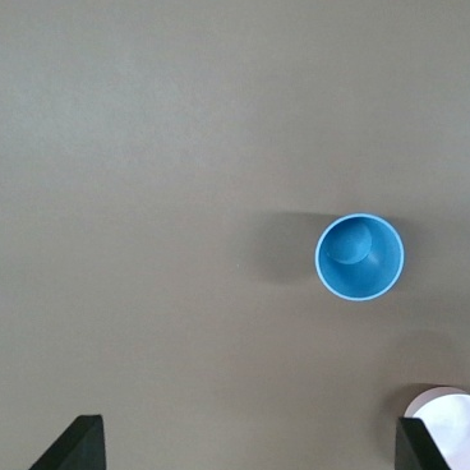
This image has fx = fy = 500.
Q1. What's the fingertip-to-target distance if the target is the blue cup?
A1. 43 cm

